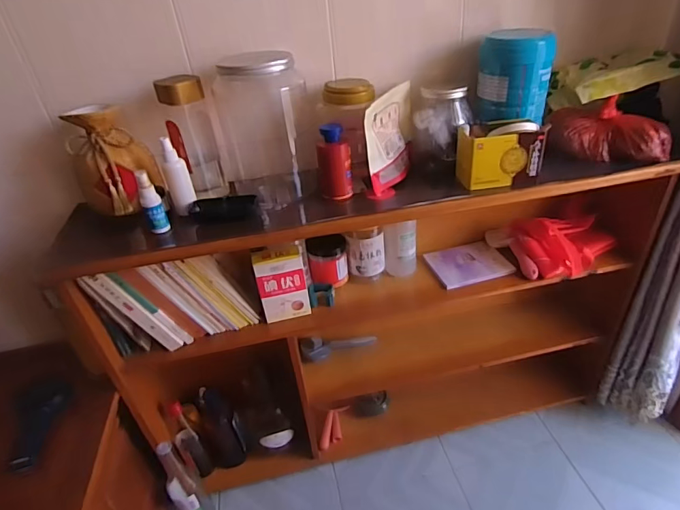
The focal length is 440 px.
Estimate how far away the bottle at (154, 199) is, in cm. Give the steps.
Opposite edges: (138, 170), (164, 234)
Actual span ≈ 11.0 cm
Apparent span = √((164 - 138)² + (234 - 170)²) = 69 px
Depth = focal length · actual span / apparent span = 440 · 11.0 / 69 = 70.1 cm
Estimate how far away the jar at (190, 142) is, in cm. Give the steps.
Opposite edges: (175, 75), (210, 196)
Actual span ≈ 22.4 cm
Apparent span = √((210 - 175)² + (196 - 75)²) = 126 px
Depth = focal length · actual span / apparent span = 440 · 22.4 / 126 = 78.2 cm
